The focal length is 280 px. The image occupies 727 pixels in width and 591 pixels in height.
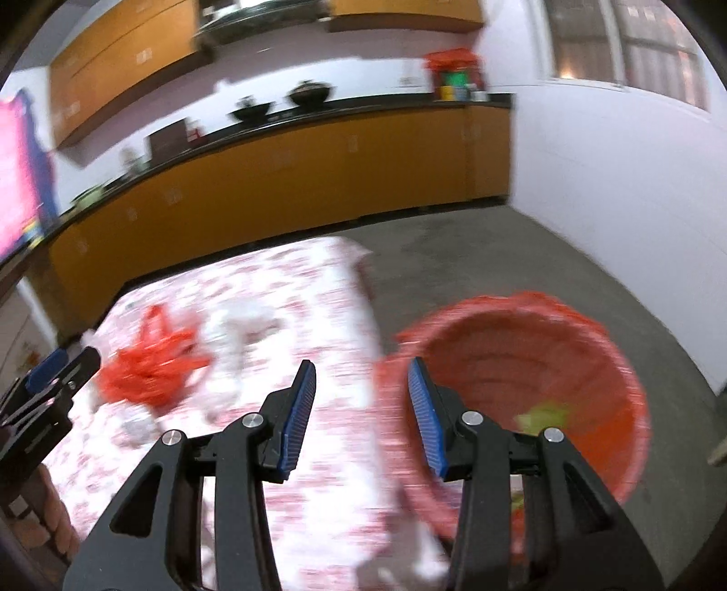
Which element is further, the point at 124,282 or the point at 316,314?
the point at 124,282

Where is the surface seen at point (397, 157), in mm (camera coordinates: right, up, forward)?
(206, 835, 1543)

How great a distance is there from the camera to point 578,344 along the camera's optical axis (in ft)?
0.858

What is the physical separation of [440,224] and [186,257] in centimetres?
171.3

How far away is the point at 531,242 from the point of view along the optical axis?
1.400 meters

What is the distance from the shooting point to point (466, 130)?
1482 millimetres

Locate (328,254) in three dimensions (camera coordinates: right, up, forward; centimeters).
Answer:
(-6.1, 7.0, 47.3)

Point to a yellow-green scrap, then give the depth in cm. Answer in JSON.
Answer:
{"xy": [543, 416], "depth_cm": 28.8}

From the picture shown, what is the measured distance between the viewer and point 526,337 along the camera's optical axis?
1.006 ft

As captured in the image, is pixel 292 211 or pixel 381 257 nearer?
pixel 381 257

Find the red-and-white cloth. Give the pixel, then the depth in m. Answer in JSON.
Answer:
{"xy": [336, 455], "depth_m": 0.200}

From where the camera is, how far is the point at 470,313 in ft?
1.007

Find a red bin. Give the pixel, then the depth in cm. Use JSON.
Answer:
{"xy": [523, 364], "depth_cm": 32.6}

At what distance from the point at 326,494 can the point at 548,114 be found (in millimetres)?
1913

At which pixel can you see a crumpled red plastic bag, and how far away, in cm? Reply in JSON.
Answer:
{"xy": [146, 368], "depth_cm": 22.8}

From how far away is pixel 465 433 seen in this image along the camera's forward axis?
0.071 meters

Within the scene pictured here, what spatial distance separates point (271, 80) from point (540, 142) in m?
1.891

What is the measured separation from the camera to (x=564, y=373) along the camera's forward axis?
287 millimetres

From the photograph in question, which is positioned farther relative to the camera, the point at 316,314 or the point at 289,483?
the point at 316,314

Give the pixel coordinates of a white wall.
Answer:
(614, 205)

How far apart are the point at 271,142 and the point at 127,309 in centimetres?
128.9

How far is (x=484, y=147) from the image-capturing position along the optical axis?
156.0 cm
